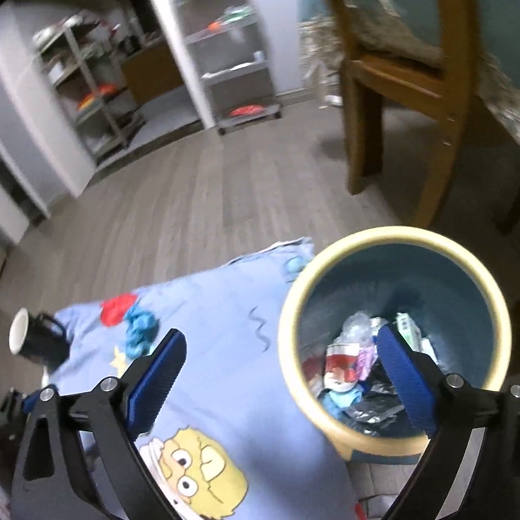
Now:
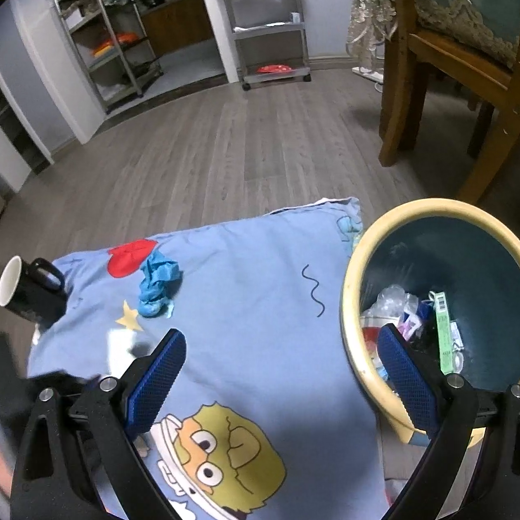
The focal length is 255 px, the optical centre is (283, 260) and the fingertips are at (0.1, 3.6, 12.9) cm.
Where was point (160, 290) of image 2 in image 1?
[140, 336]
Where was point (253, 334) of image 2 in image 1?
[213, 368]
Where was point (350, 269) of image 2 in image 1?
[285, 307]
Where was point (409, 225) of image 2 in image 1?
[353, 256]
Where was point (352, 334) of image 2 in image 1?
[289, 366]
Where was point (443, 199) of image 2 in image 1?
[388, 227]
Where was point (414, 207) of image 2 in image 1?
[356, 239]
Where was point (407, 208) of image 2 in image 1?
[350, 240]
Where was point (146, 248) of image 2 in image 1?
[130, 301]
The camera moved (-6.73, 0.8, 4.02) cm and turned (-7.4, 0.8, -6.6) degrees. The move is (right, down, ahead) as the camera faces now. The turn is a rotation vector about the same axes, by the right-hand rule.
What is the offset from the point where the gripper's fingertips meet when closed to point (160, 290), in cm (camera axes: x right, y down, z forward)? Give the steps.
Same point in image 1: (140, 336)
Lens distortion: too large to triangulate
Depth ≈ 25.2 cm
Right of the camera ≈ -13.3 cm
Down from the camera ≈ 3.3 cm
Offset = (right, down, depth) - fingertips = (-13.3, 3.3, 25.2) - (0.1, 3.6, 12.9) = (-13.4, -0.3, 12.3) cm
Is that point where the fingertips would close? no
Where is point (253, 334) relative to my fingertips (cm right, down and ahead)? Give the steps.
Same point in image 1: (213, 368)
Lens distortion: too large to triangulate
Depth ≈ 24.4 cm
Right of the camera ≈ -3.0 cm
Down from the camera ≈ 7.3 cm
Offset = (right, down, depth) - fingertips = (-3.0, 7.3, 24.4) - (0.1, 3.6, 12.9) = (-3.1, 3.7, 11.5) cm
Is that point where the fingertips would close? no
